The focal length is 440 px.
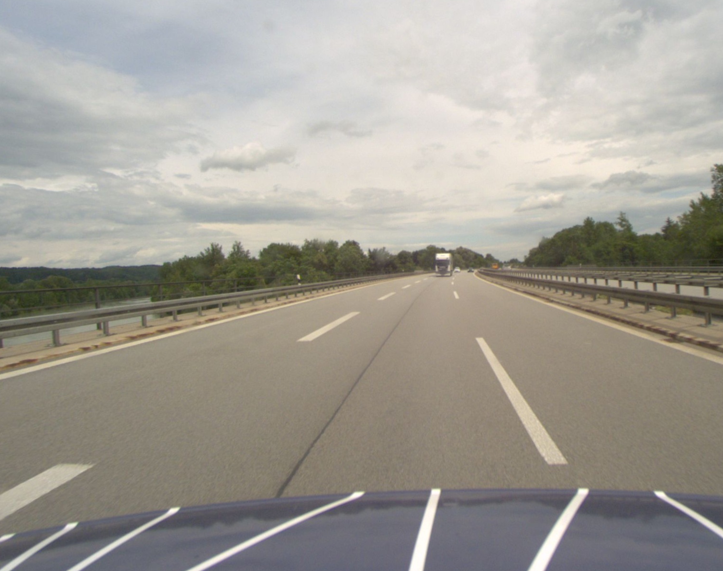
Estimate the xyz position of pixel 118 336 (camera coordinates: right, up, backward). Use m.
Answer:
(-5.74, -1.24, -11.89)

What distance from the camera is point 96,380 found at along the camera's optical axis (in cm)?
756

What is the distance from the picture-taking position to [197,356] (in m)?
9.14

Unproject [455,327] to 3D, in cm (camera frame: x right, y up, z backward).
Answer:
(252, -110, -1112)

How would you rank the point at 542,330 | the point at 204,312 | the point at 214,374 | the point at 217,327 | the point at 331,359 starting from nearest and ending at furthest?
the point at 214,374
the point at 331,359
the point at 542,330
the point at 217,327
the point at 204,312

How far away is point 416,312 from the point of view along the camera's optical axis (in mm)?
15612

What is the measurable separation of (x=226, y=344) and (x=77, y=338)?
13.3 feet

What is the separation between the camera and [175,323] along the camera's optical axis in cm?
1387

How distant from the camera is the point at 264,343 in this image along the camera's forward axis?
10408mm

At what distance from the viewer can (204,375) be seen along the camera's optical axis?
753cm

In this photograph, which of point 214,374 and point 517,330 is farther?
point 517,330

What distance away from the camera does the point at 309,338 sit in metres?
10.9

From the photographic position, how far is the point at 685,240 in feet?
210

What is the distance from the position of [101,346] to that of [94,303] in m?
2.29

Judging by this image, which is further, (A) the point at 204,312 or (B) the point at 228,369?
(A) the point at 204,312

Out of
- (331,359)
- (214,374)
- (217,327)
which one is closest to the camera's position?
(214,374)

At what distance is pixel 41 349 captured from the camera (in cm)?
1053

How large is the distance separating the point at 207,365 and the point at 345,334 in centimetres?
371

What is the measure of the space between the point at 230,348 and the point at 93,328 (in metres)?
3.00

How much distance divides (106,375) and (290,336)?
4.01 metres

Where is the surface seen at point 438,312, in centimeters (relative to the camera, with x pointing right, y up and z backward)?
(282, -95, -1527)

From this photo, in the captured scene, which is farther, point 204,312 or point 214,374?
point 204,312

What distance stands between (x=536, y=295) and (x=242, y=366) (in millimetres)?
16292
